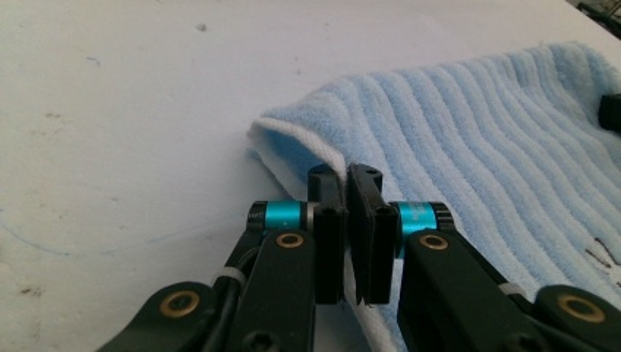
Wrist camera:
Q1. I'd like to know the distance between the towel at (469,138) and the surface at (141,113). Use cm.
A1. 17.1 cm

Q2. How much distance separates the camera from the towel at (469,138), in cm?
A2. 18.4 cm

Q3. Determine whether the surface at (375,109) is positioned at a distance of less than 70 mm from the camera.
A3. no

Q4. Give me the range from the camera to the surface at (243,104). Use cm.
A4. 15.1 cm

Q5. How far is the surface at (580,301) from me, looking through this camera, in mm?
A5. 55 mm

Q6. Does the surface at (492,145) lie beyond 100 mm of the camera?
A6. yes

